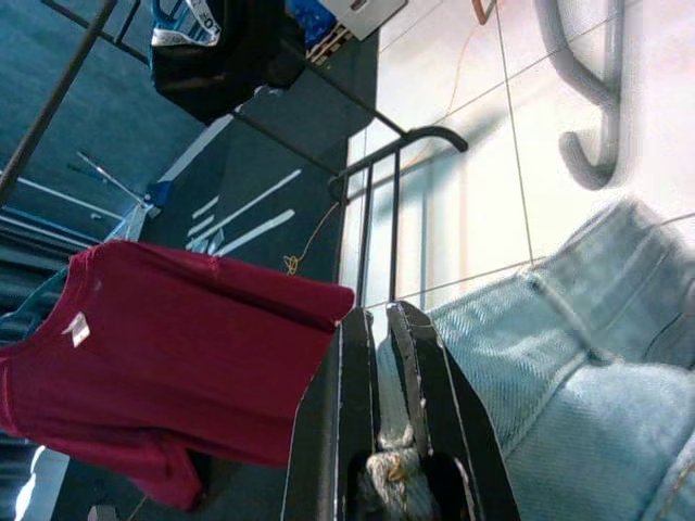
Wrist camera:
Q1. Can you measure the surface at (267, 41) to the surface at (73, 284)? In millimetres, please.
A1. 602

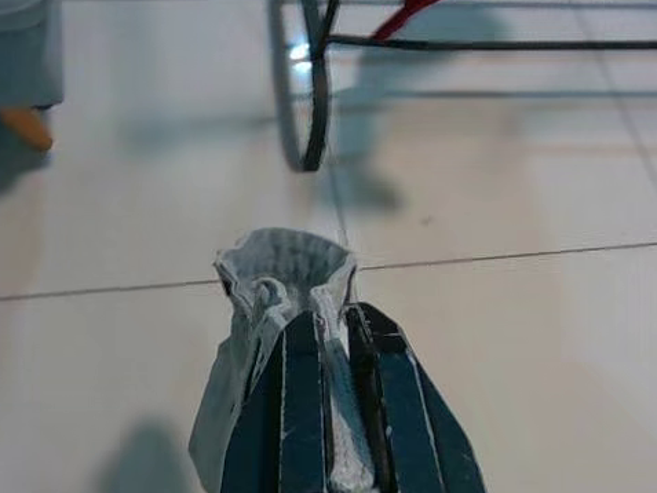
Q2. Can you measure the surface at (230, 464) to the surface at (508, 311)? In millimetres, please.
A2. 768

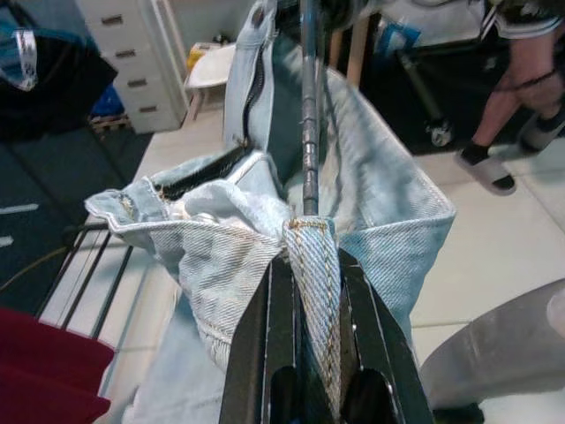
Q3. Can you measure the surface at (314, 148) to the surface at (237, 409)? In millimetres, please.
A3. 79

